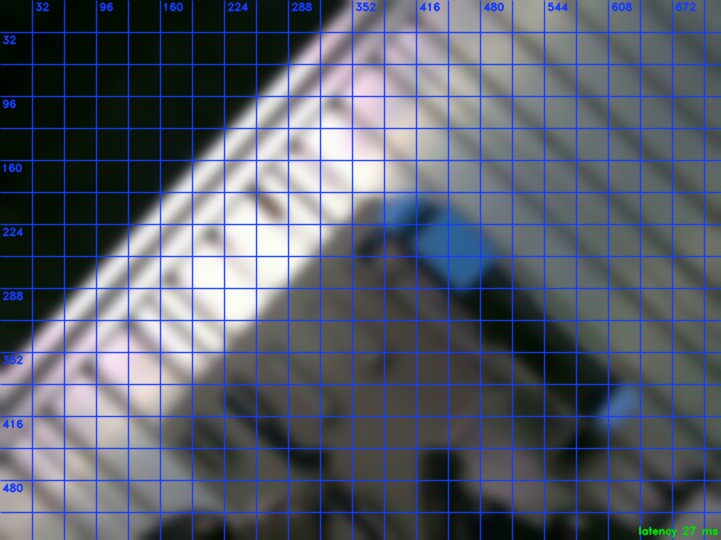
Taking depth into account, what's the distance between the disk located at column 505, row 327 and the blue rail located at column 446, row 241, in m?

0.038 m

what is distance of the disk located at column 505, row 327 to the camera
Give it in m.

0.190 m

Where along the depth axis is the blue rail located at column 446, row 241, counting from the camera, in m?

0.186 m

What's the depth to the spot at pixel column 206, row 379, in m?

0.331 m

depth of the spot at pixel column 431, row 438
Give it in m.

0.333 m

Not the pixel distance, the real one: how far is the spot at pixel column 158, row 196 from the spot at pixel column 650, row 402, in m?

1.072 m

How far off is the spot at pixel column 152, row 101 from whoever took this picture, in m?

1.168 m

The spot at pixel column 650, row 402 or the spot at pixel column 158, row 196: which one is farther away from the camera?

the spot at pixel column 158, row 196

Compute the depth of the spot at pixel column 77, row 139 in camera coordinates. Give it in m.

1.160 m

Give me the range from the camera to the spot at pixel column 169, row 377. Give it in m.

0.337 m

